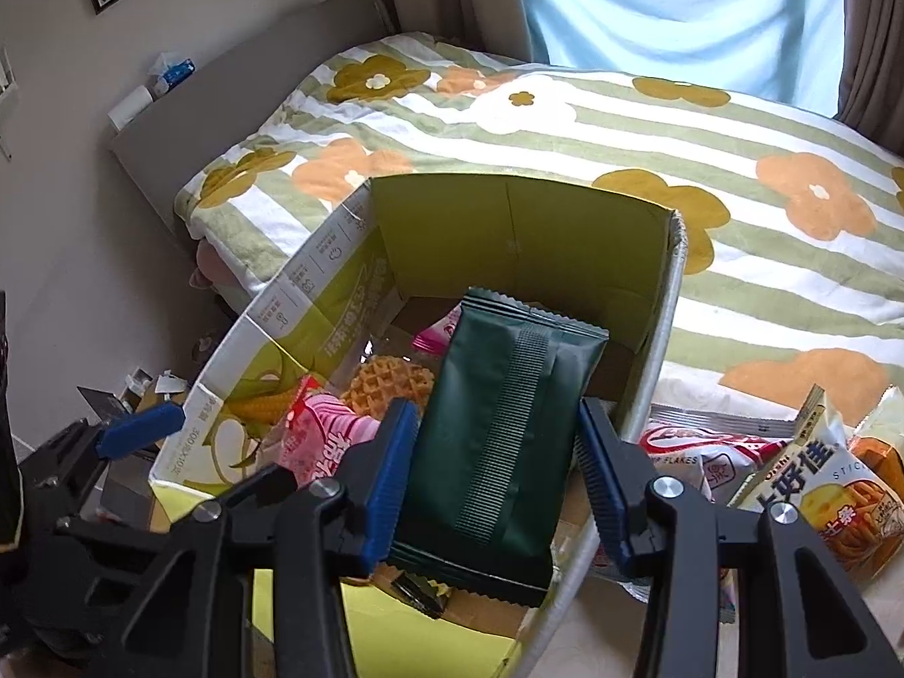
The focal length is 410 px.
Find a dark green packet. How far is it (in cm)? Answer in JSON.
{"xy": [505, 439], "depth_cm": 10.0}
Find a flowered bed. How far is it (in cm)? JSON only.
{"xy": [625, 119], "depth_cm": 79.3}
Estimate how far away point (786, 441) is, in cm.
16.4
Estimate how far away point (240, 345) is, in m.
0.248
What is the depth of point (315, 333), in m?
0.299
